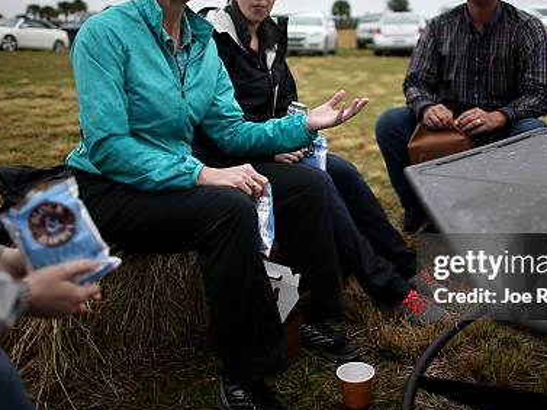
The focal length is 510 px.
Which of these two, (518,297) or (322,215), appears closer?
(518,297)

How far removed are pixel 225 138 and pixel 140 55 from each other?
615mm

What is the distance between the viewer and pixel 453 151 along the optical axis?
2788 mm

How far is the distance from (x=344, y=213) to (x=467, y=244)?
4.66 feet

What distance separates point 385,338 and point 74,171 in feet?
4.91

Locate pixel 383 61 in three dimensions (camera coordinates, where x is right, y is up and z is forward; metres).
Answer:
(3.39, 4.43, 15.06)

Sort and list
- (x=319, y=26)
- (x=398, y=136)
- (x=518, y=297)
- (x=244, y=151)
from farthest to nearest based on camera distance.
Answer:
(x=319, y=26) > (x=398, y=136) > (x=244, y=151) > (x=518, y=297)

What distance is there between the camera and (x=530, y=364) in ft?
6.86

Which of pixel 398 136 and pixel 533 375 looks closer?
pixel 533 375

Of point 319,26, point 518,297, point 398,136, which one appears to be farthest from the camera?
point 319,26

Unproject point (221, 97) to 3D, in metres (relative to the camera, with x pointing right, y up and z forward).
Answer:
(-0.24, 0.51, 2.41)

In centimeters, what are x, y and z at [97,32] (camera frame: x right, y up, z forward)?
(-64, 64, 193)

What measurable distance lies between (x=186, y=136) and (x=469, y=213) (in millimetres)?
1340

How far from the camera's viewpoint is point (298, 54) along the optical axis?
1735cm

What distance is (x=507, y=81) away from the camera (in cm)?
305

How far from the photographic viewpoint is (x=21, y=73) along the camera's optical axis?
36.6ft

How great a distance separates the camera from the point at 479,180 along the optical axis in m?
1.39

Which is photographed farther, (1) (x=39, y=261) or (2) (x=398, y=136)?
(2) (x=398, y=136)

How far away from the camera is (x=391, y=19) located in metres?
17.0

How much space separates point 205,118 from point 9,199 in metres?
0.90

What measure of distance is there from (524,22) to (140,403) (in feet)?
9.79

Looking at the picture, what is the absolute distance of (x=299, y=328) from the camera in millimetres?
2264

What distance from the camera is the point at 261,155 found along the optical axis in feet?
8.14
